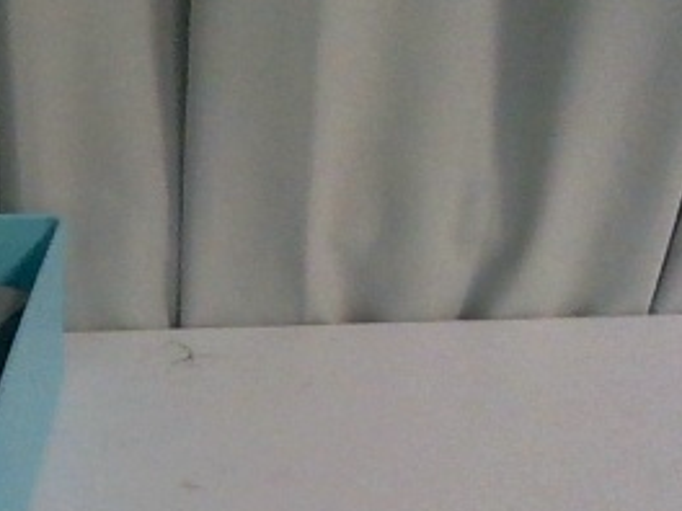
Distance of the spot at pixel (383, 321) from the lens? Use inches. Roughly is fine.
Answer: 29
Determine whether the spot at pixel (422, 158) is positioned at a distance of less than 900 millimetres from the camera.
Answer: yes
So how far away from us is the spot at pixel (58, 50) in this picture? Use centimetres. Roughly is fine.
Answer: 59
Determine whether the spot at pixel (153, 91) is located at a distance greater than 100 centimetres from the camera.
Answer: no
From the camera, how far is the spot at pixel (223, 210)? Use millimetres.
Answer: 659
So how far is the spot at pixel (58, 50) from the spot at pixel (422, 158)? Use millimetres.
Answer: 234
